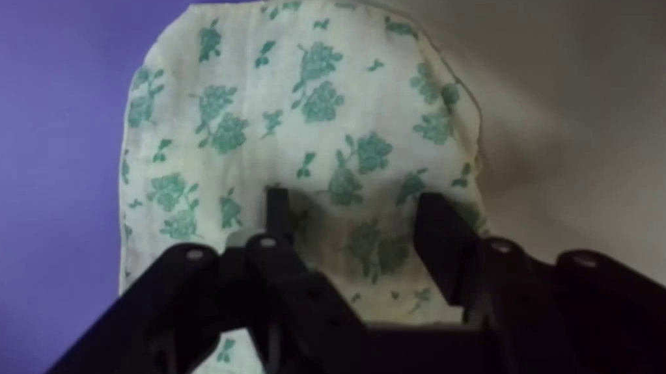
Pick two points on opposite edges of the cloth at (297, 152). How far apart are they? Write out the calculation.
True span ≈ 12.5 cm
Edges: (124, 130), (476, 175)
Span in pixels = √((476 − 124)² + (175 − 130)²) = 355 px
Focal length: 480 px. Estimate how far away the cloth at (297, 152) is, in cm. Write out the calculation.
Depth = focal length × true span / span in pixels = 480 × 12.5 / 355 = 16.9 cm
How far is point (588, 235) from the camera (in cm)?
20.8
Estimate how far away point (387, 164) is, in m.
0.163
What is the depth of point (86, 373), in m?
0.080
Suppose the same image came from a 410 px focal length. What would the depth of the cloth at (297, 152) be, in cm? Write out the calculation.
Depth = focal length × true span / span in pixels = 410 × 12.5 / 355 = 14.4 cm
